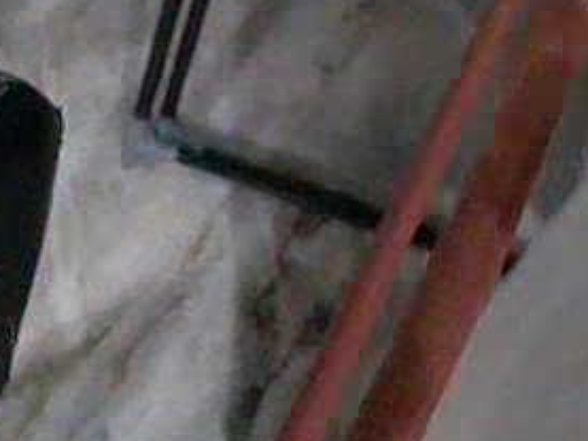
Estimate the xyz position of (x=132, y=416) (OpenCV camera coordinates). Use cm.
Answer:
(-14.2, 17.0, 77.4)

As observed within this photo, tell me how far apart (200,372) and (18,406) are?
6.36 inches

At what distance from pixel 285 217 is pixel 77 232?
0.678ft

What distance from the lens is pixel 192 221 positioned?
2.790 ft

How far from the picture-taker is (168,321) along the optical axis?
0.812 metres

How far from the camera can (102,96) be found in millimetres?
877

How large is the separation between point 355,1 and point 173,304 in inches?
16.58

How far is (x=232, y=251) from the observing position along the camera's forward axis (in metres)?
0.850

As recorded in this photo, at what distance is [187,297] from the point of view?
2.704ft

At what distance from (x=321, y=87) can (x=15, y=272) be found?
33.95 inches

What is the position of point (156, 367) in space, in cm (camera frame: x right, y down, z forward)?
(-12.5, 13.2, 79.4)

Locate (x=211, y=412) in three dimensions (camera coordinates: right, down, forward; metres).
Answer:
(-0.075, 0.170, 0.793)

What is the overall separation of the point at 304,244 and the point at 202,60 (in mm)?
230

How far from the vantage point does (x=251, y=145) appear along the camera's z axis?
89.1cm

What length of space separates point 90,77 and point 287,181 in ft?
0.782

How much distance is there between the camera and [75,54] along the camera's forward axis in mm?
887

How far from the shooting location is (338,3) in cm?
98.3

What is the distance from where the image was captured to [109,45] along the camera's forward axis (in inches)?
35.41
